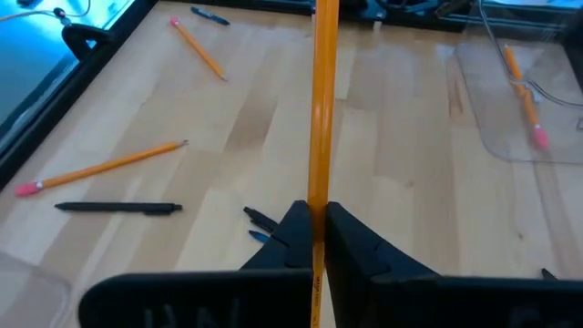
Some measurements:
<question>Depth order question: does pixel 363,310 come after pixel 529,118 going away from the camera? Answer yes or no.</question>
<answer>No.</answer>
<question>i need the depth for pixel 49,138
No need to be exact. Use a full sentence.</question>
<answer>The distance from the camera to pixel 49,138 is 15 in.</answer>
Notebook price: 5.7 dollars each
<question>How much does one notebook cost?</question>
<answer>One notebook costs 5.7 dollars.</answer>
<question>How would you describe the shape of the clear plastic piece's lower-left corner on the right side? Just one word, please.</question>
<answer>Rounded</answer>
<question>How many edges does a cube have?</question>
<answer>Twelve edges</answer>
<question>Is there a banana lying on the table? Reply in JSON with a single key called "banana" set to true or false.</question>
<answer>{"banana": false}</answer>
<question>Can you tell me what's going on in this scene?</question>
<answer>A black gripper is holding an orange pencil upright over a light wooden tabletop. More orange pencils with pink erasers and some dark pens are scattered around, and there is clear plastic at the sides with a cable on the right.</answer>
<question>What's the z-distance of pixel 287,22 from the camera? No need to be exact. Use a full sentence.</question>
<answer>In this image, the depth of pixel 287,22 is roughly 20 in.</answer>
<question>What is the distance between the camera and the orange pencil seen at 319,109? No need to be exact. Use a full sentence.</question>
<answer>In camera coordinates, the orange pencil seen at 319,109 has a depth of 4 in.</answer>
